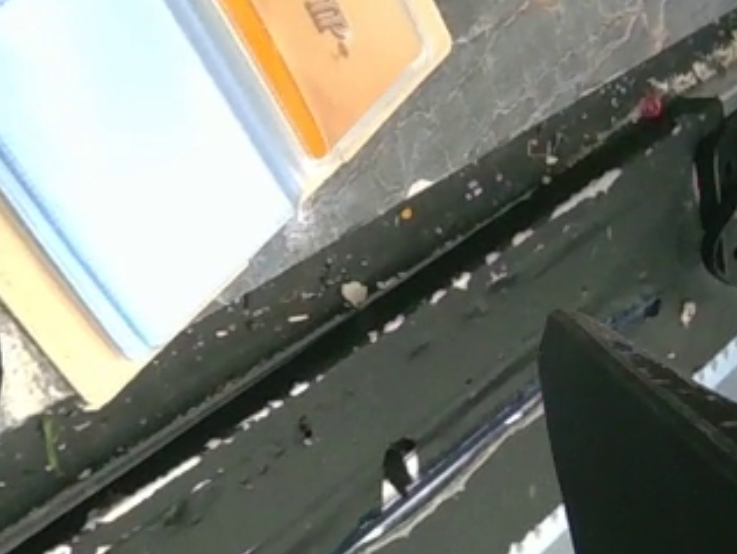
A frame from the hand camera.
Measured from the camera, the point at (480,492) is 36.9 cm away.
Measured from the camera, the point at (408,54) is 30.2 cm away.
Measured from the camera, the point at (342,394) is 31.9 cm away.
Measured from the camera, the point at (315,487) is 31.7 cm away.
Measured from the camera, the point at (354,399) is 32.3 cm away.
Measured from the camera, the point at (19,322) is 23.6 cm away.
